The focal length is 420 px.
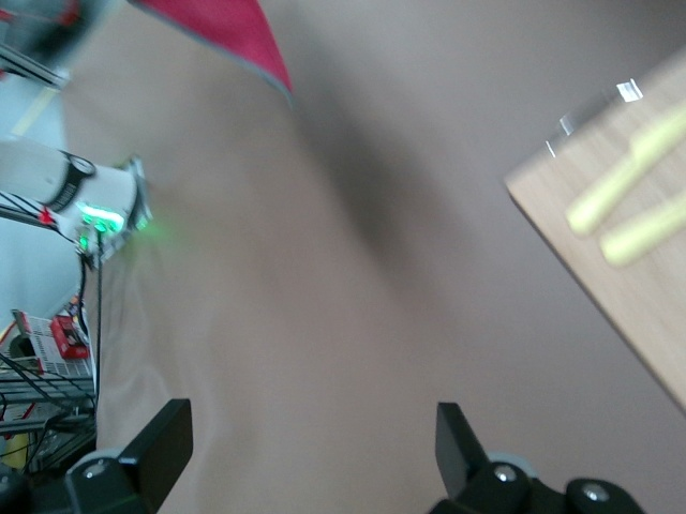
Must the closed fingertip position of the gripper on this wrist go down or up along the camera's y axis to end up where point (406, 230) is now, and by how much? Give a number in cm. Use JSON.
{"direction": "up", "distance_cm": 9.8}

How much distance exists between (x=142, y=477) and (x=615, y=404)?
0.45 metres

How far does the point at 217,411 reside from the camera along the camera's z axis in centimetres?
66.8

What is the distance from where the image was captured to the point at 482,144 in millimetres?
548

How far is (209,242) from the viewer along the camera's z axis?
2.544 feet

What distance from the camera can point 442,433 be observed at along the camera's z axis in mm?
140

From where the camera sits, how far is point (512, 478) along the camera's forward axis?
0.331ft

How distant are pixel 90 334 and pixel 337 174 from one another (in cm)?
67.0

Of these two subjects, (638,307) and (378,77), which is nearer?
(638,307)

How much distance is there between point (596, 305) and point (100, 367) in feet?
2.96

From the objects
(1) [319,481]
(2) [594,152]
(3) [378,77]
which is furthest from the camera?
(3) [378,77]

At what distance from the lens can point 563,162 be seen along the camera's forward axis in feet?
1.60

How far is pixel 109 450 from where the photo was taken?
30.71 inches

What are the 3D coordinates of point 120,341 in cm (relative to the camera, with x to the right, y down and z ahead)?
(-46.1, 16.9, 84.4)

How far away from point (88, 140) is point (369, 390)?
1062mm

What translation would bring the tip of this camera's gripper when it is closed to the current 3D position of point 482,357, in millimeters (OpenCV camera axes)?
(172, 56, 321)

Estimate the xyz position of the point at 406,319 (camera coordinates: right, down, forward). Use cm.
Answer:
(8.0, 8.0, 54.4)

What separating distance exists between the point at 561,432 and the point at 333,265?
354mm

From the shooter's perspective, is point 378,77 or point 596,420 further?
point 378,77

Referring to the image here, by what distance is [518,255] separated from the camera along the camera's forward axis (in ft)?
1.62

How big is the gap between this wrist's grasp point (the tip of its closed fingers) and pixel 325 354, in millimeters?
436

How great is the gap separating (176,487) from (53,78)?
4.545ft

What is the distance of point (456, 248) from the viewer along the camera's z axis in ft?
1.75

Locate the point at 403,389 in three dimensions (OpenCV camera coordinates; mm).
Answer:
(73, 165, 523)

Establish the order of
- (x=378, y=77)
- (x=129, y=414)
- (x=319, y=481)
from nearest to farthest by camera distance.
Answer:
(x=319, y=481) < (x=378, y=77) < (x=129, y=414)

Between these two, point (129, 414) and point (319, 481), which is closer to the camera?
point (319, 481)

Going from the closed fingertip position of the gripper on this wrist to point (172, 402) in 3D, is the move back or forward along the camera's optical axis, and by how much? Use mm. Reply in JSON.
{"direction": "back", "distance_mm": 21}
